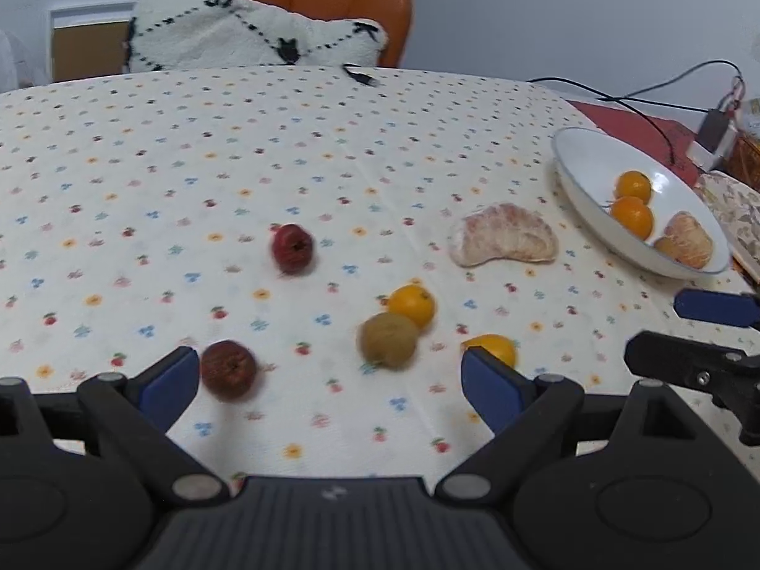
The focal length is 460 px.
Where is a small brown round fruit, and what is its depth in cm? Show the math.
Position in the image: (229, 370)
Edges: (206, 348), (248, 390)
Size in pixels = √((248 − 206)² + (390 − 348)²) = 59 px
Actual size ≈ 2.5 cm
Depth = focal length × actual size ÷ size in pixels = 460 × 2.5 ÷ 59 = 19.5 cm
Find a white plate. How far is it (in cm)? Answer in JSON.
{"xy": [592, 158], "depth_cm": 41.1}
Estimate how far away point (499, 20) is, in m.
1.273
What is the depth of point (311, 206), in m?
0.304
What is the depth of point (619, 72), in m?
0.923
